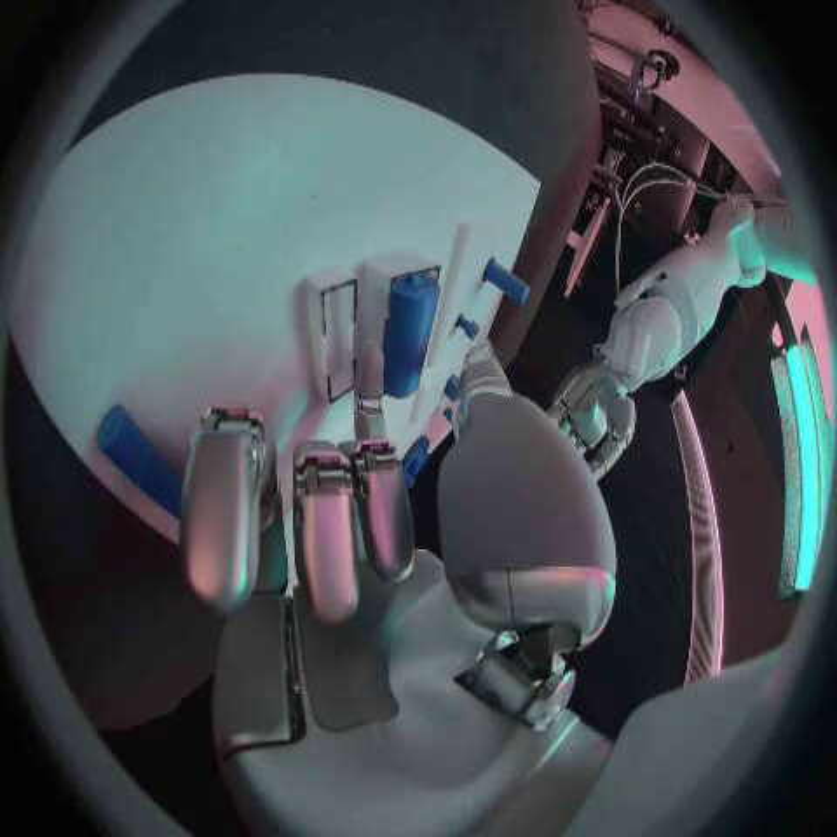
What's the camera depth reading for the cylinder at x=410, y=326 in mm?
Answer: 113
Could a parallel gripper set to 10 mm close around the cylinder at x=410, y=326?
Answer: no
